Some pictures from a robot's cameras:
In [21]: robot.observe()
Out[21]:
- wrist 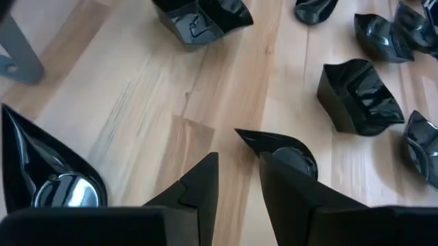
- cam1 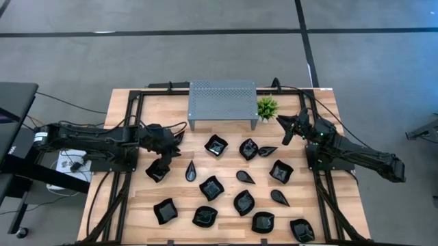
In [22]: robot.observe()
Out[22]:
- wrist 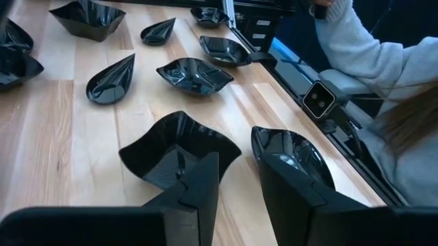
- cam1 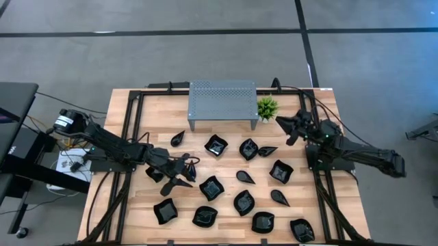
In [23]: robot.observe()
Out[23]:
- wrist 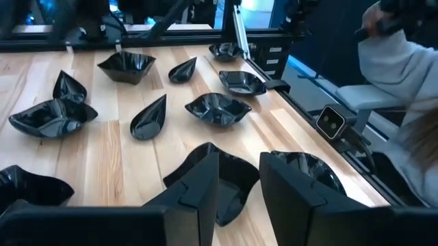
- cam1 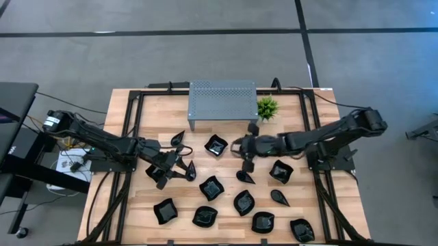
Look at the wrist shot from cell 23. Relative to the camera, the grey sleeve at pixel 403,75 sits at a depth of 53.9cm.
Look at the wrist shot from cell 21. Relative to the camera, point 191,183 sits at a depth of 7.2cm.
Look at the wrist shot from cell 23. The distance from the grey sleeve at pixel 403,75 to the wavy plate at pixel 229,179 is 54.6cm.
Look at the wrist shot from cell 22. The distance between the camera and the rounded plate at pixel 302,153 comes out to 25.3cm.
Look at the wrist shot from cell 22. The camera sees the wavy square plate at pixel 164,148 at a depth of 23.1cm.
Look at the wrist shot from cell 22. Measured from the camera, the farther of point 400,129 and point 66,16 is point 400,129.
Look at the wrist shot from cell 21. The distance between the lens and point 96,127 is 17.0cm.
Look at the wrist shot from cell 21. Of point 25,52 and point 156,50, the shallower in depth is point 25,52.
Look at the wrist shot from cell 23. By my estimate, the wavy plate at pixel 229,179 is 27.8cm from the camera.
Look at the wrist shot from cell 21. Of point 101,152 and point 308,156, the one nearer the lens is point 101,152.
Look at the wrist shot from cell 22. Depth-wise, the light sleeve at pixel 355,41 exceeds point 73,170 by 32.0cm.
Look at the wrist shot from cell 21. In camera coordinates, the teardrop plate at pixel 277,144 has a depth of 19.6cm.
